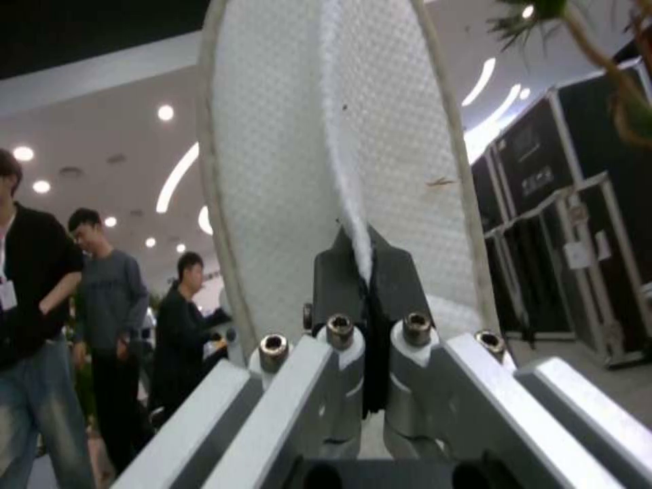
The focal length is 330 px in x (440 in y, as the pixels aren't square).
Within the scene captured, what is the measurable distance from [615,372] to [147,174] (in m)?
5.526

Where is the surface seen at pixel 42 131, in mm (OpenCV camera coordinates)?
(-3386, -1000, 3808)

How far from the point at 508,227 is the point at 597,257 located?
0.926 meters

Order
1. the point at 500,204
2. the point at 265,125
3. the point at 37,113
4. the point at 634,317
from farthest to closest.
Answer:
the point at 37,113
the point at 500,204
the point at 634,317
the point at 265,125

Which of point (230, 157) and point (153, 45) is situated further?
point (153, 45)

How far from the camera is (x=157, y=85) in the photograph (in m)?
3.816

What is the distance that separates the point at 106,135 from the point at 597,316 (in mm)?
5137

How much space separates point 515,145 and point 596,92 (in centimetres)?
55.0

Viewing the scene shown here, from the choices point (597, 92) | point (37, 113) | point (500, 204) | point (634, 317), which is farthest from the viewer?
point (37, 113)

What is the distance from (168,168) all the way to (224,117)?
5436 mm

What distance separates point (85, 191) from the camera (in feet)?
15.979

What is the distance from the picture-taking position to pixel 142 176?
4.981 m

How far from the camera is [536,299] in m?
2.335

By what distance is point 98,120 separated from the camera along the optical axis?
3945 mm

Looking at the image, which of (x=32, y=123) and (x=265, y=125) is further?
(x=32, y=123)

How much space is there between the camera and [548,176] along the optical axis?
226.7 centimetres

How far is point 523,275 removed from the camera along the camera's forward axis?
7.986 feet

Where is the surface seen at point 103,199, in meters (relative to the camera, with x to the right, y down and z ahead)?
(-3.546, -0.525, 5.088)

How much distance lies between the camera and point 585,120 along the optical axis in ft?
6.826

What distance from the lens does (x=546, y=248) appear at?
6.943ft

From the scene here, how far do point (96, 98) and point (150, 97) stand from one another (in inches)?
22.28

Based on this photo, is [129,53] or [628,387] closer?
[628,387]

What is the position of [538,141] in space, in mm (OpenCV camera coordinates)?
(1530, -553, 2318)
